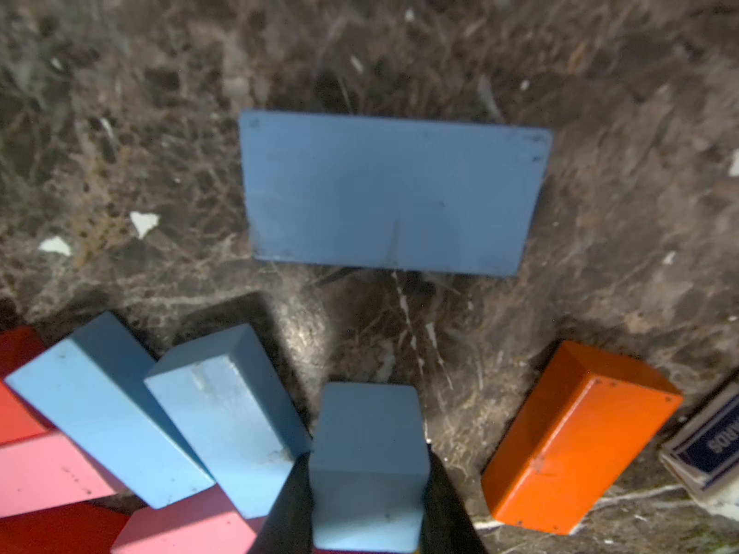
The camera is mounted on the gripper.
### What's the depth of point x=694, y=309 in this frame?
Approximately 9.0 centimeters

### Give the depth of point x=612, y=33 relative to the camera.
Approximately 6.7 centimeters

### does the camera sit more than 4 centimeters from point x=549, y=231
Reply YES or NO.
YES

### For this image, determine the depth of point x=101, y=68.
Approximately 7.0 centimeters

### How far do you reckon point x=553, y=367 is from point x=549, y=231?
Approximately 3.9 centimeters

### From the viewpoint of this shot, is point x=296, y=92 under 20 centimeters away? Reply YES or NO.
YES

